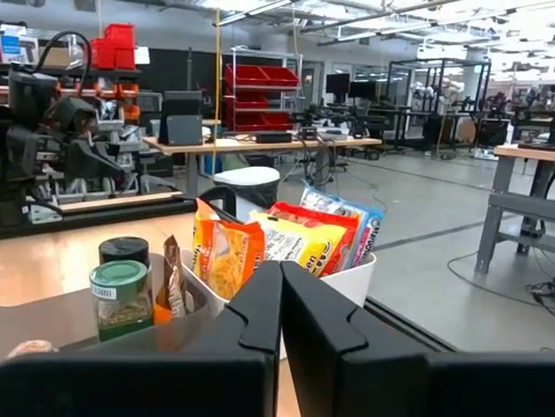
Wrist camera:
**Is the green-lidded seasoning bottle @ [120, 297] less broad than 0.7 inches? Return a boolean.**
False

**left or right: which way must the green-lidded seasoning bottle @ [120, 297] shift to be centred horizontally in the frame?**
Right.

